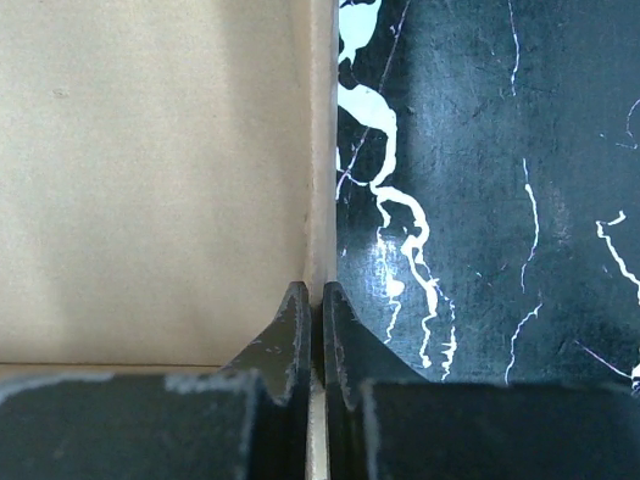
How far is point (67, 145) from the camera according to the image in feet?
0.552

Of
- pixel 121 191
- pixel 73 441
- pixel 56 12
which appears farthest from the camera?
pixel 121 191

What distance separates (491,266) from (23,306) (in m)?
0.186

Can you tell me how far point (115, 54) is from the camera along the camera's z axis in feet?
0.513

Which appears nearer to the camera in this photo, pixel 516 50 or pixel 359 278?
pixel 516 50

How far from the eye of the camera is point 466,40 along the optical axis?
0.155m

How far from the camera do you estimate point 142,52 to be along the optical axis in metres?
0.156

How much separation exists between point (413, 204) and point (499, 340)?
7.0 centimetres

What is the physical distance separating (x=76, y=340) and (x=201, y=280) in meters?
0.060

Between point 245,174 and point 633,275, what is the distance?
15.4cm

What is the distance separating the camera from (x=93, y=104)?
163 mm

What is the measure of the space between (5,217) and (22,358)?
63mm

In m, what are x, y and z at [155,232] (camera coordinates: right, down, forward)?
(-0.062, -0.003, 0.180)

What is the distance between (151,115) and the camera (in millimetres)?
164

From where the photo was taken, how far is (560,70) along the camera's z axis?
15.7cm

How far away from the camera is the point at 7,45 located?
0.156 m

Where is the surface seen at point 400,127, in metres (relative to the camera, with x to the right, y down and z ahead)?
(0.028, -0.040, 0.166)

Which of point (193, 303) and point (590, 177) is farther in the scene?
point (193, 303)

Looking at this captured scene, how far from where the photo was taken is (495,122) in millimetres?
164

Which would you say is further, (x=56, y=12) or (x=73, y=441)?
(x=56, y=12)

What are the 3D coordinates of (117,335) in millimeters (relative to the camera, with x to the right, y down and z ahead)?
(-83, 39, 196)

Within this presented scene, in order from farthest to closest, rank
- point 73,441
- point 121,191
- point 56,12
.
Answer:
point 121,191 > point 56,12 > point 73,441

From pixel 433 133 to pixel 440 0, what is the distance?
43 millimetres
